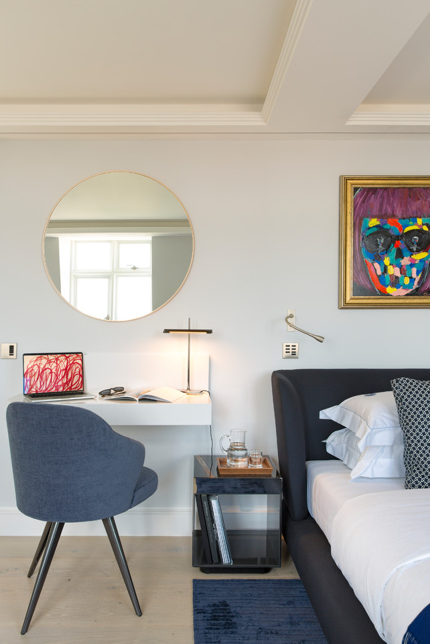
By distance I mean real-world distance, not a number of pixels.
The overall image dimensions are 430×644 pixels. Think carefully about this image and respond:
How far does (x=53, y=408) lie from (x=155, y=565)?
1129mm

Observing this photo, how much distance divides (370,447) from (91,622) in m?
1.37

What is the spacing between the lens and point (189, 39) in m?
2.07

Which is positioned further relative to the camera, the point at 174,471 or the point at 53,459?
the point at 174,471

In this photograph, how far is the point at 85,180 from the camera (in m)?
2.80

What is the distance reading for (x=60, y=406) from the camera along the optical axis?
70.6 inches

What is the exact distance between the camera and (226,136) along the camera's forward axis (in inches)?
109

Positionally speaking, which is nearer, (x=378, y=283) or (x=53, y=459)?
(x=53, y=459)

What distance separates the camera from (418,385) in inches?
82.1

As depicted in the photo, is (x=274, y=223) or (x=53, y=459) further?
(x=274, y=223)

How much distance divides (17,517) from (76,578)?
0.70 metres

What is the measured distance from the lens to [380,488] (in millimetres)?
1969

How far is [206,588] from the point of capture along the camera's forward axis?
2173 mm

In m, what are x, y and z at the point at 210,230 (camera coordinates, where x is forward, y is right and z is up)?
(2.82, -0.03, 0.54)

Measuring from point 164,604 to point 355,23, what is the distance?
2425 mm

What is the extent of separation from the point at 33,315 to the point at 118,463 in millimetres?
1267

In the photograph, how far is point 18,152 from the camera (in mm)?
2813

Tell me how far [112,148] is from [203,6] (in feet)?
3.71

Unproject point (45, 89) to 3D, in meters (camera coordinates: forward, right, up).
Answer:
(2.53, -0.90, 1.23)

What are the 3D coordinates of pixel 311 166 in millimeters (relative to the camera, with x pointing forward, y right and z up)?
(2823, 572, 919)

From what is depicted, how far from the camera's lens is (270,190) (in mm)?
2819
